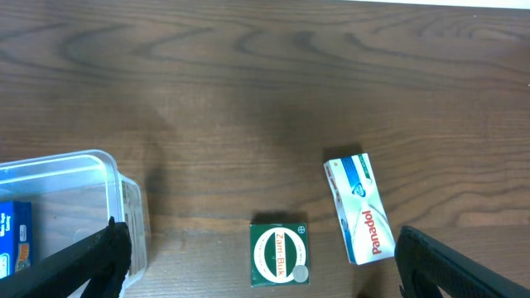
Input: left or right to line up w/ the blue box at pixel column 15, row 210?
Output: Left
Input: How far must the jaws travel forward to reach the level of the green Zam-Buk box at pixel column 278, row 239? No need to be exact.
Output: 151 mm
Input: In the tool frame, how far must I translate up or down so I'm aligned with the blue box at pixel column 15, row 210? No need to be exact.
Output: 100 mm down
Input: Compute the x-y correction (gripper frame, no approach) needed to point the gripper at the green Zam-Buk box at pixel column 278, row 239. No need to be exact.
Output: 16 mm to the right / 140 mm down
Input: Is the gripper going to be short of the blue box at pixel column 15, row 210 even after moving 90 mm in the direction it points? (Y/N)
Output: Y
